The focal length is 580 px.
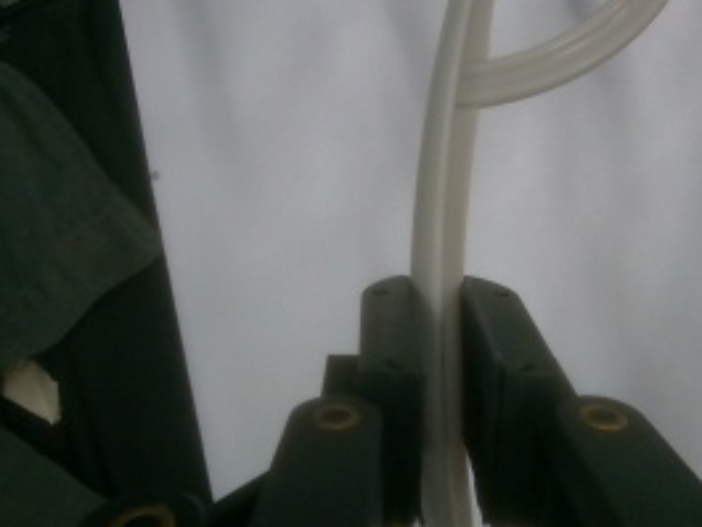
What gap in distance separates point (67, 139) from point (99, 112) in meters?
0.022

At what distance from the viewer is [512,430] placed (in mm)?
70

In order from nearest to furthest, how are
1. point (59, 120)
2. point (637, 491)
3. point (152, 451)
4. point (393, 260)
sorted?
point (637, 491) → point (393, 260) → point (152, 451) → point (59, 120)

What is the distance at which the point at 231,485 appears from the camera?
0.569 ft

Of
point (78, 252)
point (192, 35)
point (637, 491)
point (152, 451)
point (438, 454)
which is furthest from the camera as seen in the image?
point (78, 252)

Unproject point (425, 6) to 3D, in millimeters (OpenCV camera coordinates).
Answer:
(25, -86, 195)

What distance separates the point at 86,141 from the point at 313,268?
0.621 feet

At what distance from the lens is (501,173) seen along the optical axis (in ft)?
0.578

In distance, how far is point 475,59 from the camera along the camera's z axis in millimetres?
98

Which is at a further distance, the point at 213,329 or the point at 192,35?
the point at 192,35

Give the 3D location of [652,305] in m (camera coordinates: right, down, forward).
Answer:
(0.085, 0.012, 0.157)

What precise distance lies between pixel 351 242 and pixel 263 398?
5.5cm

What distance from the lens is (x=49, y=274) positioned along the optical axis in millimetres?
284

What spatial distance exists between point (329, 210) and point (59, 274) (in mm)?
166

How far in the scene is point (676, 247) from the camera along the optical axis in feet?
0.522

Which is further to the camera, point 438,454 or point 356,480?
point 438,454

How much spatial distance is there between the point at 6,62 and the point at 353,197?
0.278 meters

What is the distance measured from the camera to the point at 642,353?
0.508 feet

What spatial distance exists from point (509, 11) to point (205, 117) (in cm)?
10.9

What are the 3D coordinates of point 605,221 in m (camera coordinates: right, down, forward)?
(0.075, -0.012, 0.165)

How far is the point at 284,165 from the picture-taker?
0.638 feet

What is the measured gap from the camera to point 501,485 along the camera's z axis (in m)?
0.072

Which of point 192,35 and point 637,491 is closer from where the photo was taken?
point 637,491
